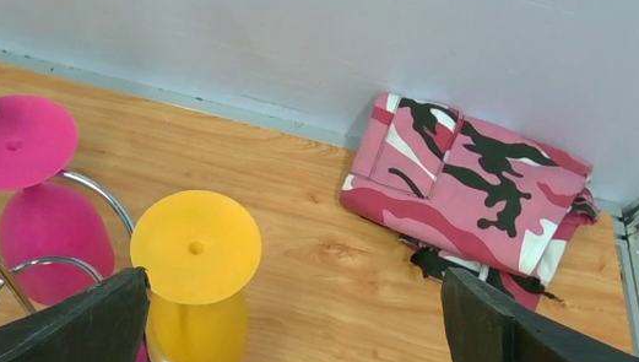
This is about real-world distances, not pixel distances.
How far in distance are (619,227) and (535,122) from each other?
0.219m

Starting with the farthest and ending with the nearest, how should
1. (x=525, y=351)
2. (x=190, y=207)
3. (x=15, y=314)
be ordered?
(x=15, y=314) > (x=190, y=207) > (x=525, y=351)

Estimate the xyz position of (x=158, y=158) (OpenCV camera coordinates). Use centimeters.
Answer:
(-19.0, -2.5, 62.5)

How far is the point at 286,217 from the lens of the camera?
2.006 ft

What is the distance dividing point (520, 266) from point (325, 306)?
0.209 m

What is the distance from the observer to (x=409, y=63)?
613mm

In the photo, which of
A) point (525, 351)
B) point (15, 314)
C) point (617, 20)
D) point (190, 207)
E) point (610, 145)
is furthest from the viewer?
point (610, 145)

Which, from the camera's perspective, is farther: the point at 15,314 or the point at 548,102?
the point at 548,102

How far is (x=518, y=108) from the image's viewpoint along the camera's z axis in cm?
63.9

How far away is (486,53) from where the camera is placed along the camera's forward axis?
586mm

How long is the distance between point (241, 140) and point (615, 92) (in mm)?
438

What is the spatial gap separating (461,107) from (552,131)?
120 millimetres

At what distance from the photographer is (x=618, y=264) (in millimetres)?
664

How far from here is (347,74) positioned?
64.0 centimetres

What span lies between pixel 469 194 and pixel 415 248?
3.42 inches

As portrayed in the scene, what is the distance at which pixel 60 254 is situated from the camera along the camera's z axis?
0.380 meters

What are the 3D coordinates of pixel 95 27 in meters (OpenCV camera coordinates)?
(-0.271, -0.184, 0.643)

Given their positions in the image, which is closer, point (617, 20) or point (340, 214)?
point (617, 20)

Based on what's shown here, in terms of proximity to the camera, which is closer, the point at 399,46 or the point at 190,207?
the point at 190,207

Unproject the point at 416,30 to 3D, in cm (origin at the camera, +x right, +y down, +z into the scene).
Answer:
(10.4, -16.1, 57.8)

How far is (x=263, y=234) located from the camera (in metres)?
0.593

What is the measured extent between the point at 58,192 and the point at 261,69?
33.1cm

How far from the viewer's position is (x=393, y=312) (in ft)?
1.861
